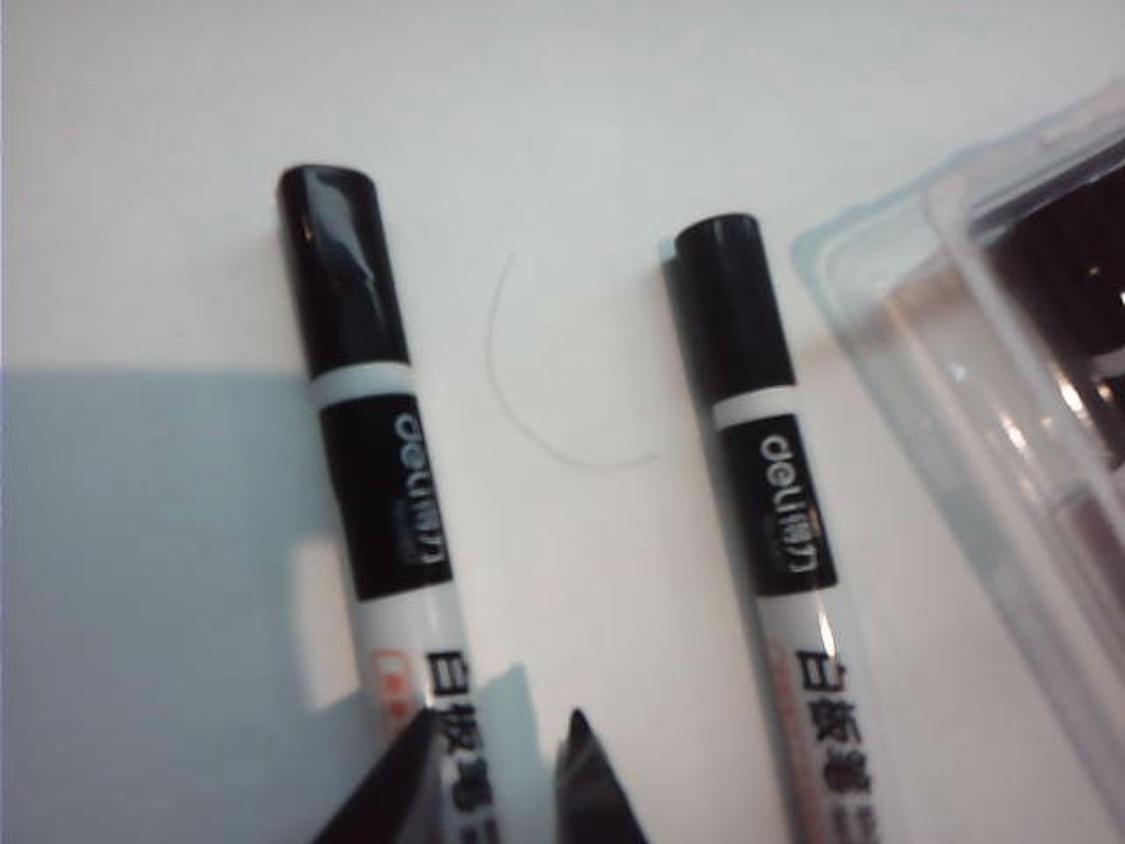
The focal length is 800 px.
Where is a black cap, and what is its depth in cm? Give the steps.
Pixel: (329, 203)
Opposite edges: (320, 166), (358, 362)
Size in pixels = sqrt((358 - 320)**2 + (362 - 166)**2) = 200 px
Actual size ~ 3.0 cm
Distance from the camera = focal length * actual size / size in pixels = 800 * 3.0 / 200 = 12.0 cm
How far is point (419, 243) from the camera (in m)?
0.133
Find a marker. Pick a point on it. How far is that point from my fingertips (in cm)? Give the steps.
Where the fingertips would meet: pixel (499, 744), depth ~ 9.5 cm
Marker: pixel (735, 350), depth ~ 13.1 cm
Forward = object depth - fingertip depth = 13.1 - 9.5 = 3.6 cm
Right of the fingertips ~ 3.5 cm
Down from the fingertips ~ -5.0 cm
Straight-line distance = sqrt(forward**2 + right**2 + down**2) = sqrt(3.6**2 + 3.5**2 + (-5.0)**2) = 7.1 cm
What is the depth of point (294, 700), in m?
0.115
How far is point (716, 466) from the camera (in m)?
0.138
